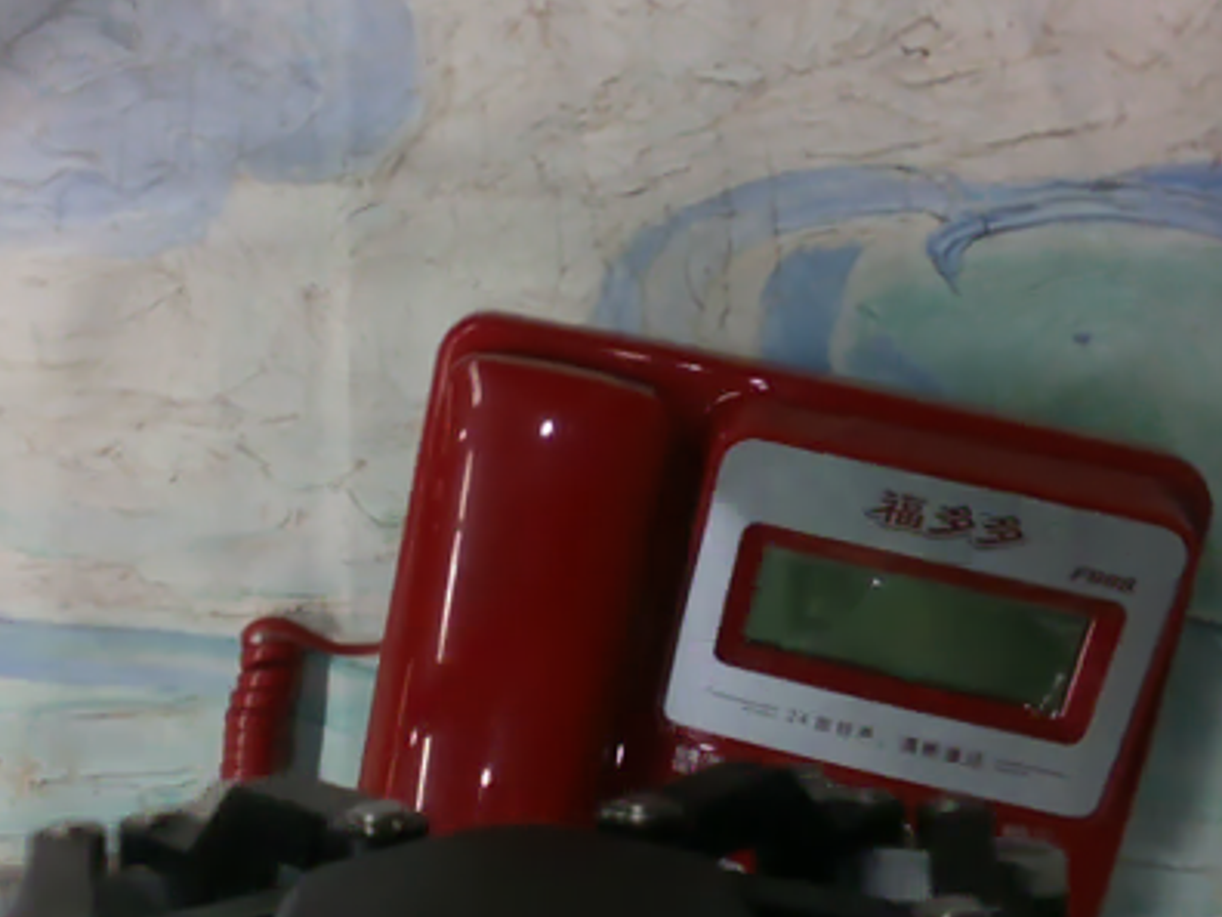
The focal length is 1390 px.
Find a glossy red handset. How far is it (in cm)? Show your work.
Pixel: (523, 563)
Opposite edges: (400, 577), (639, 624)
Apparent size = sqrt((639 - 400)**2 + (624 - 577)**2) = 244 px
Real size ~ 5.3 cm
Distance from the camera = focal length * real size / apparent size = 1390 * 5.3 / 244 = 30.2 cm
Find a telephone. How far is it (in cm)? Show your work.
Pixel: (751, 560)
Opposite edges: (401, 558), (1158, 706)
Apparent size = sqrt((1158 - 401)**2 + (706 - 558)**2) = 771 px
Real size ~ 15.8 cm
Distance from the camera = focal length * real size / apparent size = 1390 * 15.8 / 771 = 28.5 cm
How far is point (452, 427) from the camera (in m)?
0.299
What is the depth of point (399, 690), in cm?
30.6
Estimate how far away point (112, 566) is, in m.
0.353
